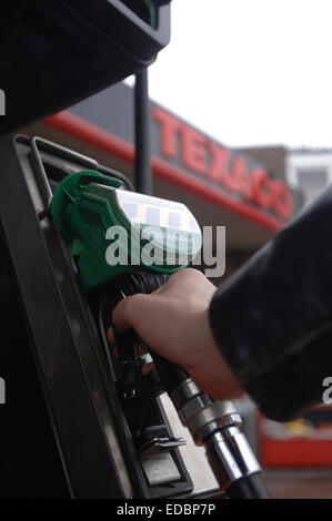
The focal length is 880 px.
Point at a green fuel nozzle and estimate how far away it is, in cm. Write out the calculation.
Location: (121, 228)
Endpoints: (51, 206), (198, 252)
Size in the image = sqrt((198 - 51)^2 + (252 - 206)^2) = 154 px
Real size ≈ 17.8 cm
Distance from the camera = focal length * real size / size in the image = 880 * 17.8 / 154 = 101.7 cm
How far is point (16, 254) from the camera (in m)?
1.09
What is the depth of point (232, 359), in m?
0.83
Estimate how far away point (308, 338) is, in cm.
80.5
